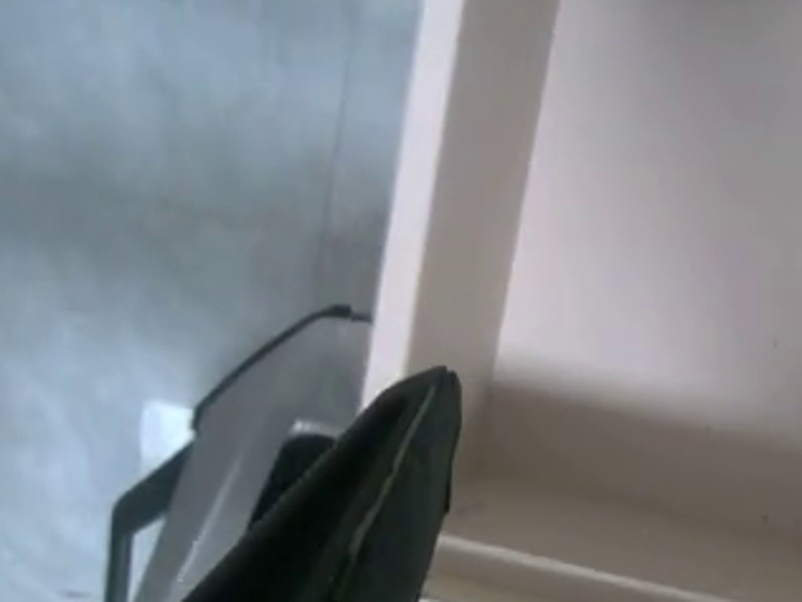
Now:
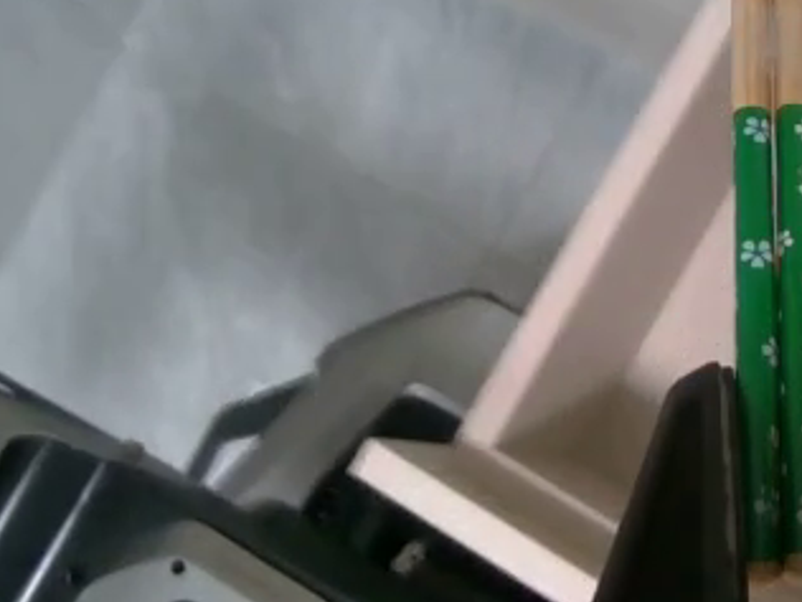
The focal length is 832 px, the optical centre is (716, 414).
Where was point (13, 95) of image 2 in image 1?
out of view
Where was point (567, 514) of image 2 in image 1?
[480, 554]
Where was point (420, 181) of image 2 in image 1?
[218, 186]
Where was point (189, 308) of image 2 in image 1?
[32, 391]
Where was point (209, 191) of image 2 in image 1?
out of view
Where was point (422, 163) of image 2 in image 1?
[213, 166]
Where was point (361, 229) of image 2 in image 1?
[178, 256]
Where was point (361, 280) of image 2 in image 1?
[201, 309]
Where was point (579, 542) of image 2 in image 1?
[500, 581]
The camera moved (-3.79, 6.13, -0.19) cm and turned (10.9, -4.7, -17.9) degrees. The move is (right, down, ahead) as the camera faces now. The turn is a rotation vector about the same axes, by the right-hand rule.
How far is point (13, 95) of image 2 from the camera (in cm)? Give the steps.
In image 1: out of view, so can't triangulate
Depth by eye ≈ 104.0 cm
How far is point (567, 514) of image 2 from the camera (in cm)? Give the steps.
In image 1: (480, 554)
Lens distortion: small
Corrected for the turn = (480, 554) rotated by (-10.9, 4.7, 17.9) degrees = (486, 644)
Shift in y = 644 - 514 = 130 px
Pixels from centre = 644 - 414 = 230 px
Depth = (focal length · move down - pixels from centre · move ahead) / shift = (832 · 6.13 - 230 · (-0.19)) / 130 = (5100.16 - (-43.7)) / 130 = 5143.86 / 130 = 39.6 cm
